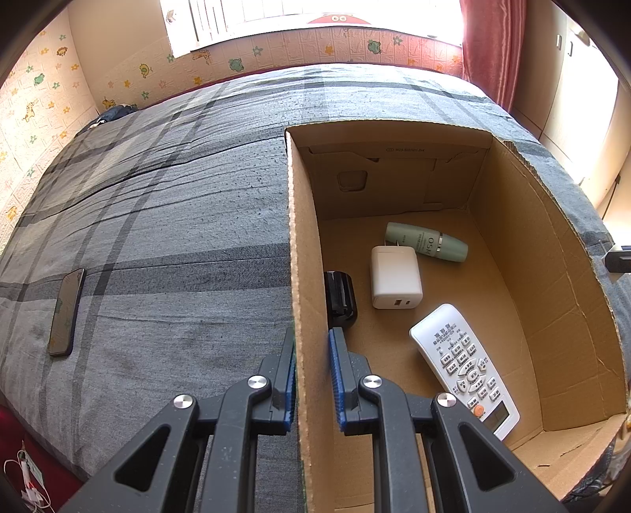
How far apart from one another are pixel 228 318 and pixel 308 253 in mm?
126

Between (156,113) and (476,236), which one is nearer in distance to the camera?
(476,236)

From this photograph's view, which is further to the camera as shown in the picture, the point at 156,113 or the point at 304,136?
the point at 156,113

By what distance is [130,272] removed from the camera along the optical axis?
0.26 meters

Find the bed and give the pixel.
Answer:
[178,205]

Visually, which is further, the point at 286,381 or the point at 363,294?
the point at 363,294

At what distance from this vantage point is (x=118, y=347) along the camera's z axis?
7.83 inches

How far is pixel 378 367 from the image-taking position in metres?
0.18

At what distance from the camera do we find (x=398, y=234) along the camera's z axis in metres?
0.23

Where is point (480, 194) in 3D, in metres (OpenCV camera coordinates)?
(0.199, -0.092, 0.225)

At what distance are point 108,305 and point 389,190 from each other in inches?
14.46

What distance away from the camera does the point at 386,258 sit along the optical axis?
0.660 ft

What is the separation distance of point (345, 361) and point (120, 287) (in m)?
0.30

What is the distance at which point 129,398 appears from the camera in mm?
167

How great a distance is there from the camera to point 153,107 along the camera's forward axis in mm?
646

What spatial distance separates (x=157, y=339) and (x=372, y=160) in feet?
0.91

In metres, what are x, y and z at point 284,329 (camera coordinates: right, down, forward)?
(-0.023, 0.049, 0.204)

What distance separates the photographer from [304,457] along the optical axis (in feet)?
0.21

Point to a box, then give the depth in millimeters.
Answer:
(302, 253), 118 millimeters
